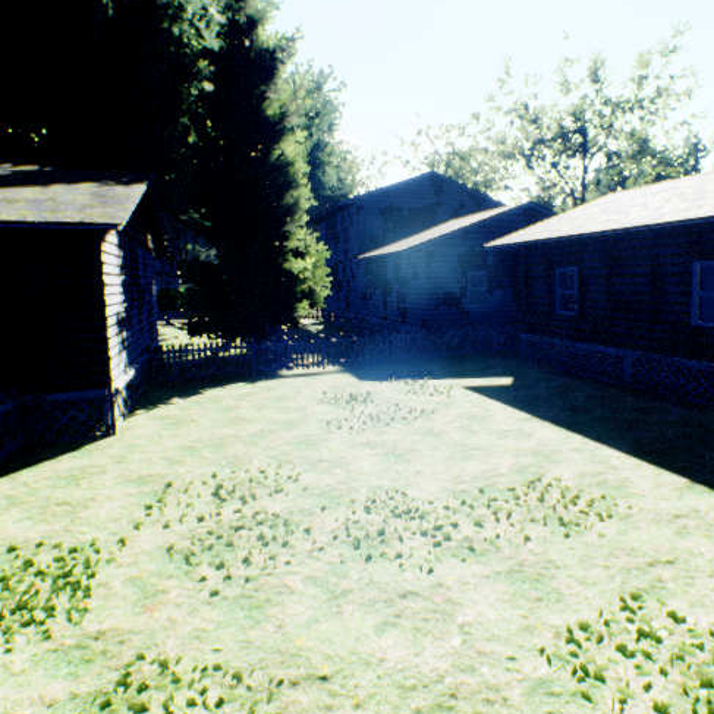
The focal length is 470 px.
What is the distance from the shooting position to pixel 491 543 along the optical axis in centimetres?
589

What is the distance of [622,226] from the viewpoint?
1132 cm

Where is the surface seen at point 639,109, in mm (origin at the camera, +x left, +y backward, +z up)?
(-22989, -34801, 20138)

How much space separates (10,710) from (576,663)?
15.0ft

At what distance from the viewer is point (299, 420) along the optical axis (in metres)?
11.5

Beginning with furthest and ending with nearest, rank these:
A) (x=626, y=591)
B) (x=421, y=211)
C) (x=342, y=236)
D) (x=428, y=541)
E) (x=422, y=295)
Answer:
(x=342, y=236) > (x=421, y=211) > (x=422, y=295) > (x=428, y=541) > (x=626, y=591)

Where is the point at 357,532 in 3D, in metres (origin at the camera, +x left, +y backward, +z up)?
(-0.03, -6.35, -2.28)

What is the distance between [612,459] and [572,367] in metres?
8.97

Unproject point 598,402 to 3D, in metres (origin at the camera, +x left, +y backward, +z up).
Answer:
(-6.30, -11.78, -1.16)

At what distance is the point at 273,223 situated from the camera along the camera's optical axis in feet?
65.4

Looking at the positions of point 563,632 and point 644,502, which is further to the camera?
point 644,502

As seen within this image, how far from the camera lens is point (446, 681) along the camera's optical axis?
13.0 feet

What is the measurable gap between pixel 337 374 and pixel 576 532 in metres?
11.5

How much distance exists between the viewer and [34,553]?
6342 millimetres

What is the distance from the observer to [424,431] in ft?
33.5

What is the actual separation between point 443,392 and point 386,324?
39.2 feet

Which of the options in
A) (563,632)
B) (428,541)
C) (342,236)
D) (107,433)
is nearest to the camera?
(563,632)

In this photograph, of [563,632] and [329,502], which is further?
[329,502]

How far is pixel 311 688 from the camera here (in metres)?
4.07

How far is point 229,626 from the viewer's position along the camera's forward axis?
484 cm

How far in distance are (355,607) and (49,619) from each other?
304cm

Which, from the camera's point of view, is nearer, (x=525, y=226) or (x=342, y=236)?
(x=525, y=226)

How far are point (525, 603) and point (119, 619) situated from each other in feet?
13.3
